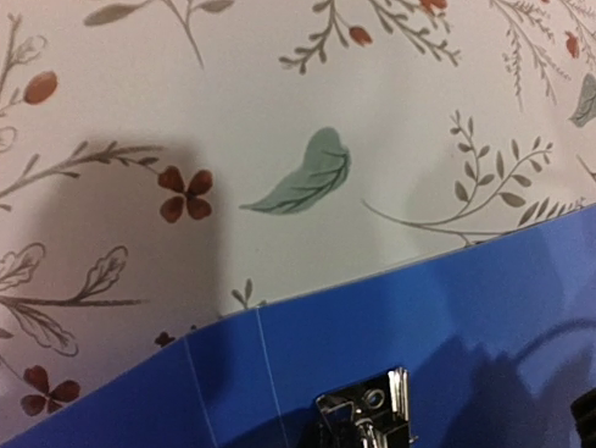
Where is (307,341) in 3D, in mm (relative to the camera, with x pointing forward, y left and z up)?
(97, -2, -28)

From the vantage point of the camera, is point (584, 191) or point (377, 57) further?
point (584, 191)

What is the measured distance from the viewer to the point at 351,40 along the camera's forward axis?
0.316ft

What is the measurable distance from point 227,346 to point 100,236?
0.120 ft

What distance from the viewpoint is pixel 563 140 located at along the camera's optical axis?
131 mm

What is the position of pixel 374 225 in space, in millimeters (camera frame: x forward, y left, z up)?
(102, -19, 0)

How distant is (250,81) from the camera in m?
0.088

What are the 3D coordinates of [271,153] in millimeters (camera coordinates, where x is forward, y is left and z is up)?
(91, 6, 16)

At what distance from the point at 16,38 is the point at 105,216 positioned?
0.044 metres

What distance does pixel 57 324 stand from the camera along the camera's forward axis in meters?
0.076

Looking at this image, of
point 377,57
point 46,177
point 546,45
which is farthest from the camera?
point 546,45

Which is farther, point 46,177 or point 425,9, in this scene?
point 425,9

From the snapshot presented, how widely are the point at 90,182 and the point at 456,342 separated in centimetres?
10.7

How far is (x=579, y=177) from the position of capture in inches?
5.38

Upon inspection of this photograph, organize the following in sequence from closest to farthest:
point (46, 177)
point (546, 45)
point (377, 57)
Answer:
point (46, 177)
point (377, 57)
point (546, 45)

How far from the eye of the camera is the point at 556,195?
13.1 centimetres

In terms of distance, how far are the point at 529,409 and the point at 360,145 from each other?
0.125m

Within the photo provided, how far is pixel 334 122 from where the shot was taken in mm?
96

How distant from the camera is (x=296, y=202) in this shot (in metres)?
0.094

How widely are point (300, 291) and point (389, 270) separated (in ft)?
0.082

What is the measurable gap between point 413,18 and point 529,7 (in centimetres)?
6.0

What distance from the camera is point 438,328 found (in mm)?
112

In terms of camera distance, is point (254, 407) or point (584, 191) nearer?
point (254, 407)
